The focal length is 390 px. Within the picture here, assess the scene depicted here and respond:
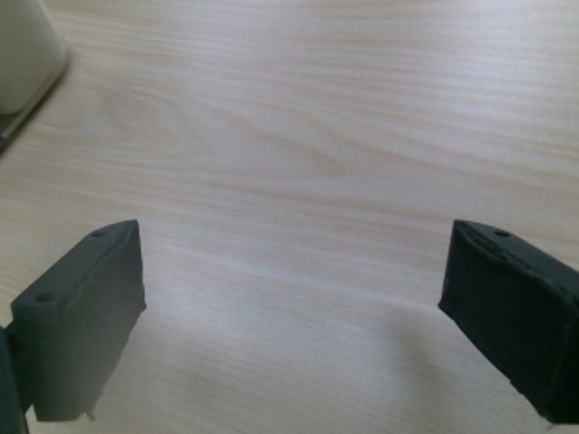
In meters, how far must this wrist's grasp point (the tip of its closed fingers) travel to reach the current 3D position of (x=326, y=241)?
0.031

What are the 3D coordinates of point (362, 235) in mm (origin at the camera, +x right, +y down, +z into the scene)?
(26, 7, 142)

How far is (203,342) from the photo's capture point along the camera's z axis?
123 millimetres

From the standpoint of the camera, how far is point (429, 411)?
112mm

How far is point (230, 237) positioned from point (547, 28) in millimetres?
182

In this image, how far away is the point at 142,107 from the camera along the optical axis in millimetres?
181

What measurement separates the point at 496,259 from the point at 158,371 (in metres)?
0.098

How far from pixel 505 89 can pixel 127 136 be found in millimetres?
167

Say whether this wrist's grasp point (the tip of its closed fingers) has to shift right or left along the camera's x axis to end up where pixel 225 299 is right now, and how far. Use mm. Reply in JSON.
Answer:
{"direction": "left", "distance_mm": 21}

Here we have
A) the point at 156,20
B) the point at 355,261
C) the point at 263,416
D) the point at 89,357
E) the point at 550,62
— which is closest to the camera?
the point at 89,357

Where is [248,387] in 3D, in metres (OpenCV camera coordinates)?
(-0.012, 0.051, 0.116)

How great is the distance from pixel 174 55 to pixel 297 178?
0.104 meters

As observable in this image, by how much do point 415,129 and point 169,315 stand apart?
0.121 meters

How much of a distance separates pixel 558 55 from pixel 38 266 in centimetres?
23.7

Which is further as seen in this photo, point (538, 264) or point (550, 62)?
point (550, 62)

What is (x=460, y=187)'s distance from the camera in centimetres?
15.1

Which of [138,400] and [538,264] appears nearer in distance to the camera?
[538,264]

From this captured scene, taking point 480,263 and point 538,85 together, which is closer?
point 480,263

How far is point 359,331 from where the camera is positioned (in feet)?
0.408

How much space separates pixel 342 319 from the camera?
12.7 cm

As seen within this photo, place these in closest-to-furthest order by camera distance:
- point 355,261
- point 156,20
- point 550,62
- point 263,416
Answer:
point 263,416 → point 355,261 → point 550,62 → point 156,20

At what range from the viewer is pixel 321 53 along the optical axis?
0.196 m

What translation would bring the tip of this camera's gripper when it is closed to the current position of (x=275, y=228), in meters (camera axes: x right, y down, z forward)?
(-0.005, -0.002, 0.032)

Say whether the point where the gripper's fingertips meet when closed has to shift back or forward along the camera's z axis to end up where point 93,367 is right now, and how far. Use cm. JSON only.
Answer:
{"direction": "back", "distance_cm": 4.2}

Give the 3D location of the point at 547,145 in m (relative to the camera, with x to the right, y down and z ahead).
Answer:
(0.099, -0.028, 0.160)

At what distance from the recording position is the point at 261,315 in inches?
5.03

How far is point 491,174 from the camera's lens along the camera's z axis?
154 millimetres
